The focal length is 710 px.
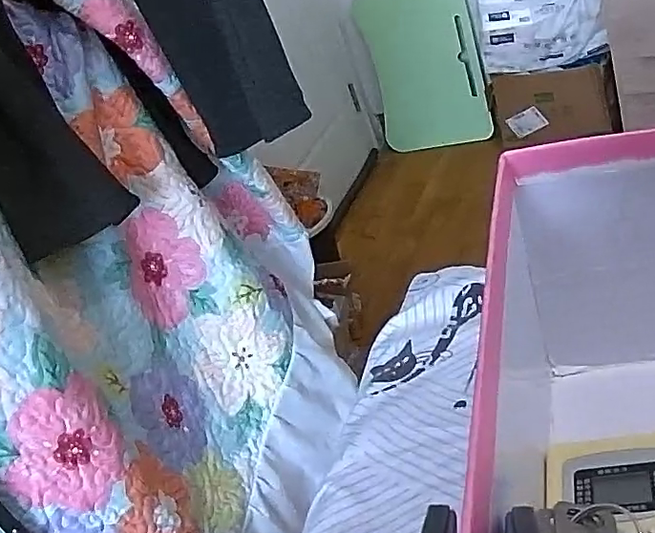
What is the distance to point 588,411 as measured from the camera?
0.28m

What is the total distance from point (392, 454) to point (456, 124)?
222.8cm

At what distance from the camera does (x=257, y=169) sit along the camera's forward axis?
3.762 feet

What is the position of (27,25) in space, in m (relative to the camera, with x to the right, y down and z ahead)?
(-0.412, -0.327, 0.864)

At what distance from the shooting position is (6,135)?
2.636 feet

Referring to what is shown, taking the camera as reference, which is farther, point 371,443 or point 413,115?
point 413,115

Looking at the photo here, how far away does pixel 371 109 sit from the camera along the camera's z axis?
2.52 metres

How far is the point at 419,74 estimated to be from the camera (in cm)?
238.3

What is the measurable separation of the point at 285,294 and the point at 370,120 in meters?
1.47

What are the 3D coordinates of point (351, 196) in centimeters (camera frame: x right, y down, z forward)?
(7.5, -22.8, 232.1)

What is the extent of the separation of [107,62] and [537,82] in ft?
4.86

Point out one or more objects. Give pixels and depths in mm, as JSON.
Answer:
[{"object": "cream remote", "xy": [623, 480], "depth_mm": 226}]

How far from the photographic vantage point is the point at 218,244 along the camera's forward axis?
1072 millimetres

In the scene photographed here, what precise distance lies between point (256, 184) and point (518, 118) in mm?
1283

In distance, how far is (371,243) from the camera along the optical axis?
204.4 cm

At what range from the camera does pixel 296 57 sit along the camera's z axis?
210.5cm

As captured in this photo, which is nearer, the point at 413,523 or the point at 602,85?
the point at 413,523

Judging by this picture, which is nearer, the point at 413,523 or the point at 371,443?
the point at 413,523
